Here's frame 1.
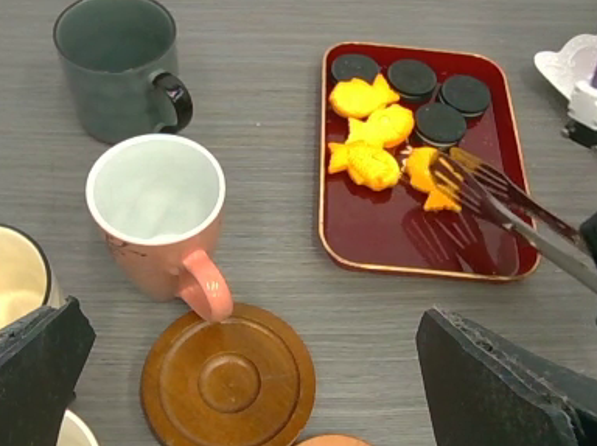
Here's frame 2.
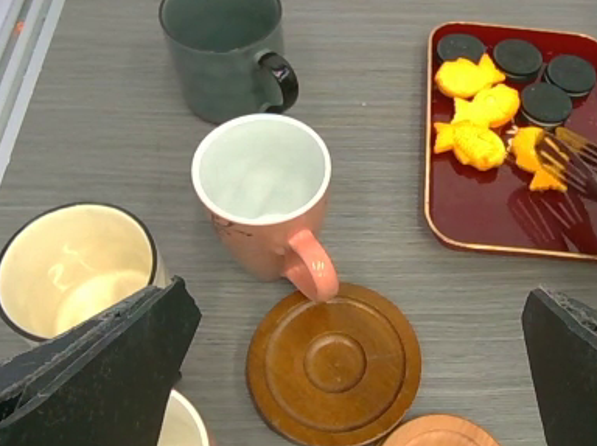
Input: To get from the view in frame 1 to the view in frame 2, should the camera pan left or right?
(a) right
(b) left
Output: b
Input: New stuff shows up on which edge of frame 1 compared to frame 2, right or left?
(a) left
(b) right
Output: b
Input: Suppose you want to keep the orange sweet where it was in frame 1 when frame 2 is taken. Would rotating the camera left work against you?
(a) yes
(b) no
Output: a
